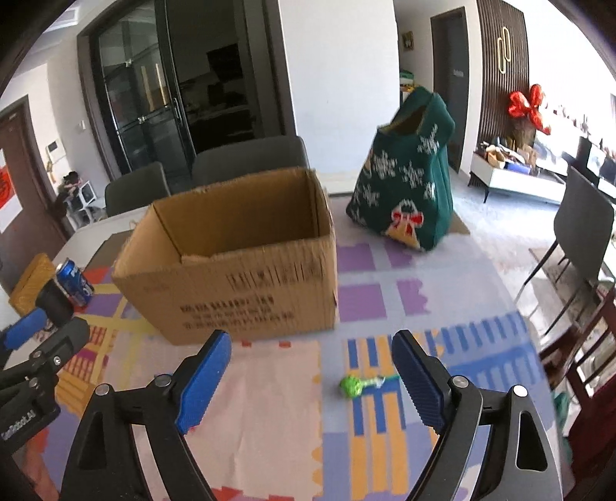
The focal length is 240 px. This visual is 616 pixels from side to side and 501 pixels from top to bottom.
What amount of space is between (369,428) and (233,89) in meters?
3.79

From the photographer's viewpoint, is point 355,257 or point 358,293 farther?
point 355,257

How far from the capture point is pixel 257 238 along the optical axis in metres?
0.34

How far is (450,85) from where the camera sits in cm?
205.0

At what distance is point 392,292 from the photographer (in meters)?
0.32

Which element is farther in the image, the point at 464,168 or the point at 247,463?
the point at 464,168

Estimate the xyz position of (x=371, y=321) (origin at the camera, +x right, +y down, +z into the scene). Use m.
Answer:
(0.076, 0.070, 0.288)

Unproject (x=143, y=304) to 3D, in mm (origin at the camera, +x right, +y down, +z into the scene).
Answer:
(-181, 42, 206)

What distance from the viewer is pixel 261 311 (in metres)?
0.23

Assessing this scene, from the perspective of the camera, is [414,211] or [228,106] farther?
[228,106]

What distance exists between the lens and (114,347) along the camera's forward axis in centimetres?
27.8

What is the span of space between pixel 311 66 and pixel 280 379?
1327 mm

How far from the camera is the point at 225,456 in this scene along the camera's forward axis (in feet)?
0.58

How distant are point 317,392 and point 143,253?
0.874ft

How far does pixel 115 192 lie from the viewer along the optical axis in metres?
0.71

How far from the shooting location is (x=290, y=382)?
24.2 cm

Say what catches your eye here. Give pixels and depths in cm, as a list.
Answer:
- green candy (352, 385): 21.2 cm
- green bag (405, 180): 30.3 cm

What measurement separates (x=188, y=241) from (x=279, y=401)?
260 millimetres
